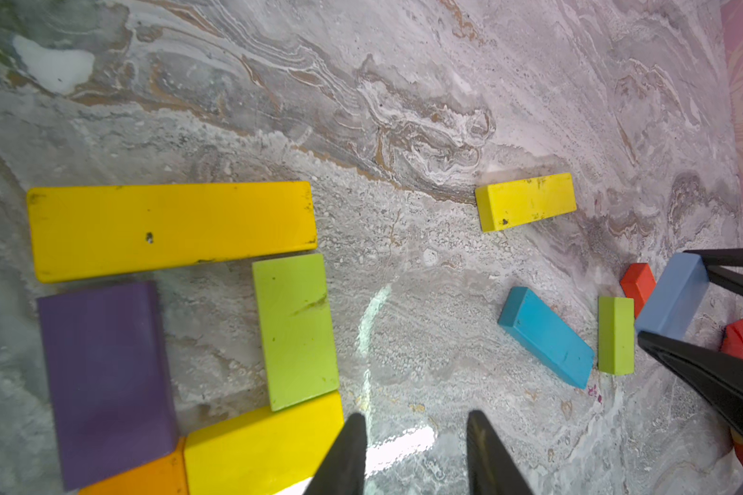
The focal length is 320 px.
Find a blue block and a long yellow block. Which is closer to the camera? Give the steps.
Blue block: at (530, 320), depth ≈ 21.6 cm
Long yellow block: at (252, 455), depth ≈ 12.9 cm
Comparison: 12.9 < 21.6
Answer: long yellow block
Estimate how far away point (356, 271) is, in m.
0.172
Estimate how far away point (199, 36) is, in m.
0.143
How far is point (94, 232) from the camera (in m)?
0.110
